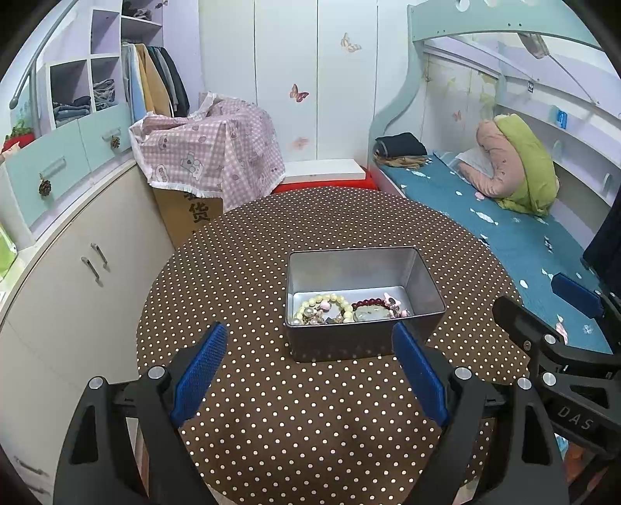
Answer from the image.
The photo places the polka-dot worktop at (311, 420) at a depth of 7 in.
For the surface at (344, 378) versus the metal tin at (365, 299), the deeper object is the metal tin at (365, 299).
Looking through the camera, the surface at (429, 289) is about 9 in away.
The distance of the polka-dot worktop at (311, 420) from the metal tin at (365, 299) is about 6 in.
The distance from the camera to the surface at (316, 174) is 57 in.
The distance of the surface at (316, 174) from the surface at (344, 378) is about 55 in.
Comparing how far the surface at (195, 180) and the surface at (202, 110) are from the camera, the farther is the surface at (202, 110).
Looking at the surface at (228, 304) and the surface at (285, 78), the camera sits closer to the surface at (228, 304).
